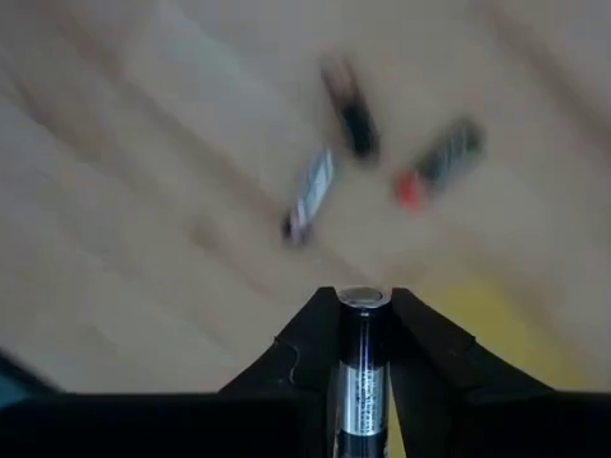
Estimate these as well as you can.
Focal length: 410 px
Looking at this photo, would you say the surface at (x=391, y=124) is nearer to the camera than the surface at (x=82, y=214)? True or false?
true

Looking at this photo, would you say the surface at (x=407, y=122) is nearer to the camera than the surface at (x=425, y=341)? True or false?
false

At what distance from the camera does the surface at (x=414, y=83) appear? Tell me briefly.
7.4 inches, roughly.

